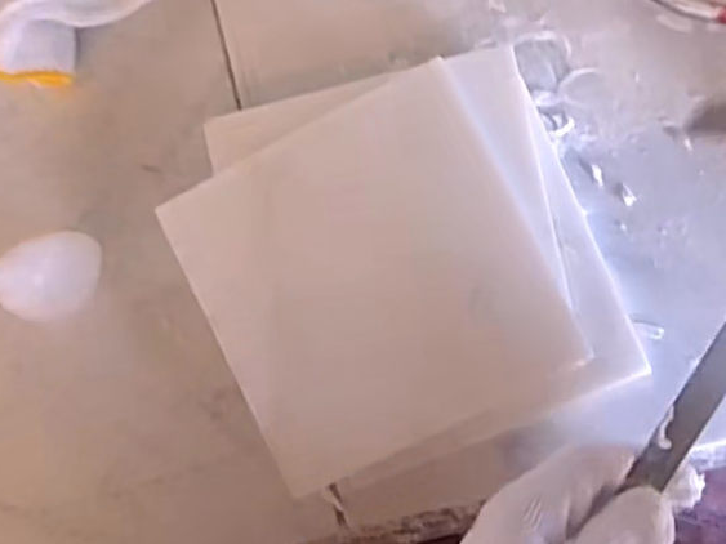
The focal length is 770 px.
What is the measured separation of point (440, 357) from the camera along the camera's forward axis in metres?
0.36

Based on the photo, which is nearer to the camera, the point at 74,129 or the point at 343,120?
the point at 343,120

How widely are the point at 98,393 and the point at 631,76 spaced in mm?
312

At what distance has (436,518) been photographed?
0.39 meters

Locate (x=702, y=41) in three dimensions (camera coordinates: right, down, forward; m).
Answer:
(0.161, -0.109, 0.355)

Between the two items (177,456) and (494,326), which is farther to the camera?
(177,456)

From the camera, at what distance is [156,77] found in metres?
0.40

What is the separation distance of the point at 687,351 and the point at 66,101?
1.104ft

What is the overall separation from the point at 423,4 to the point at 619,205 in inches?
5.45

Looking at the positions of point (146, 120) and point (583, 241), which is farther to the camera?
point (146, 120)

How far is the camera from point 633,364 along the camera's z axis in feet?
1.14

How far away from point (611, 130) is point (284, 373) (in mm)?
195

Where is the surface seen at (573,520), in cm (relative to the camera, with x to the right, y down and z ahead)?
(8.7, 10.3, 31.2)

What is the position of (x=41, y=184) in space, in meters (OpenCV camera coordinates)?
(-0.168, -0.046, 0.412)

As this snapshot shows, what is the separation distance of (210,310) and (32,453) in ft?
0.45

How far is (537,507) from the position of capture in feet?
1.00

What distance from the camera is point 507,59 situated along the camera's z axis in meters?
0.35

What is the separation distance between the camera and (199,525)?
40.2 cm

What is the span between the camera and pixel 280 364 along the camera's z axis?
363mm

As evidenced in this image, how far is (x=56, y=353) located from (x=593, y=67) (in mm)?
309

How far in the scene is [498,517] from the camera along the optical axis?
0.32m
